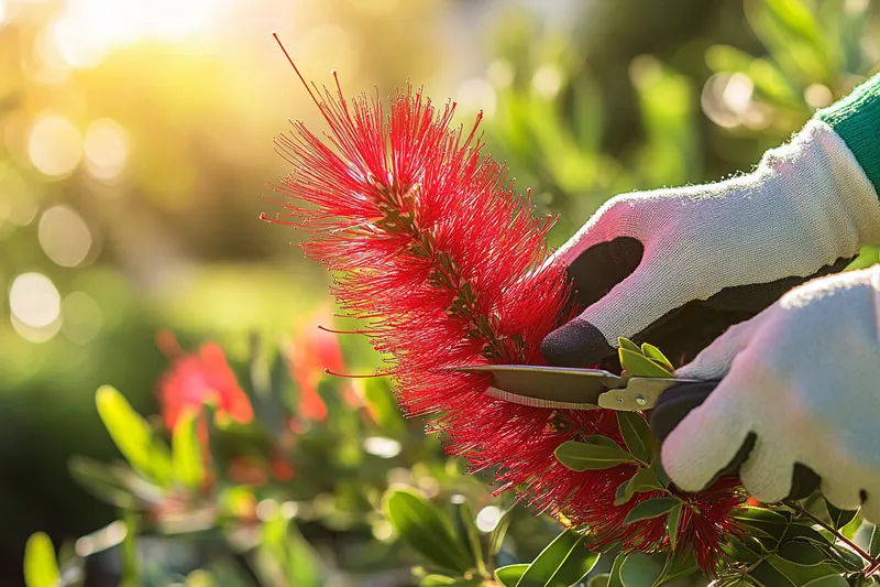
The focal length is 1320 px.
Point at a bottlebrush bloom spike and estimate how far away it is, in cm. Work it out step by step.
Pixel: (449, 289)
Endpoints: (295, 68), (642, 549)
Size in pixels = √((642 − 295)² + (549 − 68)²) = 593 px
Actual size ≈ 20.8 cm
Distance from the camera = focal length × actual size / size in pixels = 1320 × 20.8 / 593 = 46.3 cm
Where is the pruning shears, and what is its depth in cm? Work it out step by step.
Pixel: (617, 398)
Endpoints: (452, 368), (818, 480)
Size in pixels = √((818 − 452)² + (480 − 368)²) = 383 px
Actual size ≈ 12.6 cm
Distance from the camera = focal length × actual size / size in pixels = 1320 × 12.6 / 383 = 43.4 cm
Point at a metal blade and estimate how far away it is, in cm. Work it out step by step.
Pixel: (548, 384)
Endpoints: (453, 369), (620, 387)
Size in pixels = √((620 − 453)² + (387 − 369)²) = 168 px
Actual size ≈ 5.6 cm
Distance from the camera = focal length × actual size / size in pixels = 1320 × 5.6 / 168 = 44.0 cm
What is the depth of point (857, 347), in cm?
40.3
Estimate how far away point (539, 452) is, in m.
0.47
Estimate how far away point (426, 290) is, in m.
0.46
